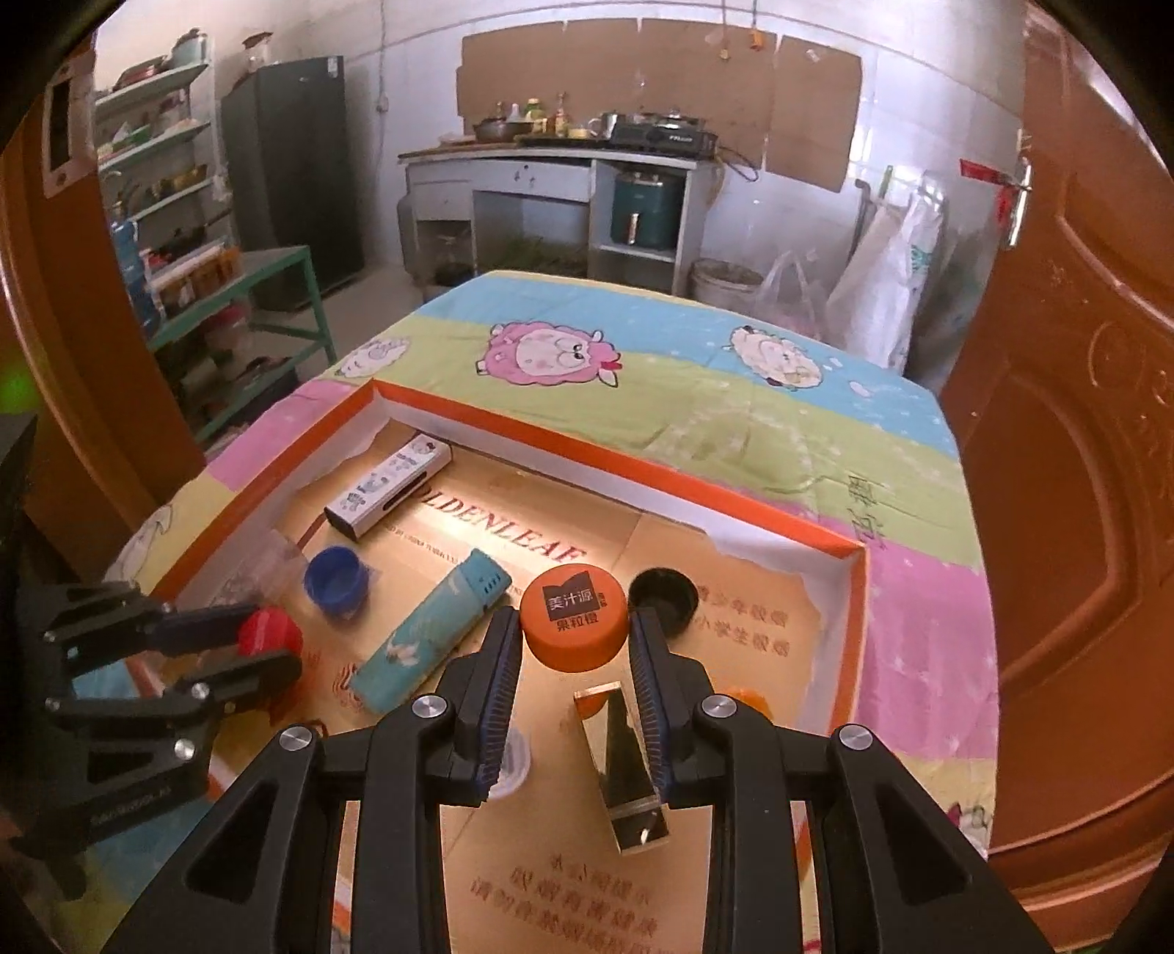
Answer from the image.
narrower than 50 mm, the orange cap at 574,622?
Yes
